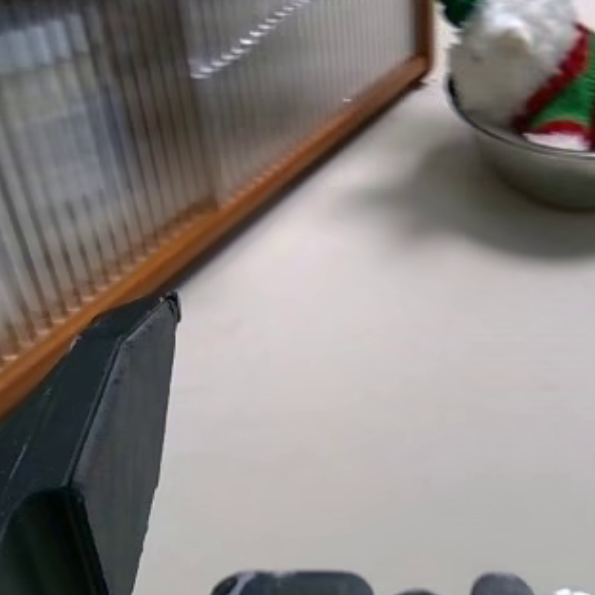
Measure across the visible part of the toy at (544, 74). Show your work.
Actual size ~ 6.5 cm
Opposite edges: (520, 134), (573, 8)
Size in pixels = sqrt((573 - 520)**2 + (134 - 8)**2) = 137 px
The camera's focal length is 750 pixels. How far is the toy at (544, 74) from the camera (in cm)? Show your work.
Depth = focal length * actual size / size in pixels = 750 * 6.5 / 137 = 35.6 cm
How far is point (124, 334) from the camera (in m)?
0.087
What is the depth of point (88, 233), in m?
0.290
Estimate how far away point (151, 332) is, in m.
0.094
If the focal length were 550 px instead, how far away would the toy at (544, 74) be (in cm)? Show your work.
Depth = focal length * actual size / size in pixels = 550 * 6.5 / 137 = 26.1 cm
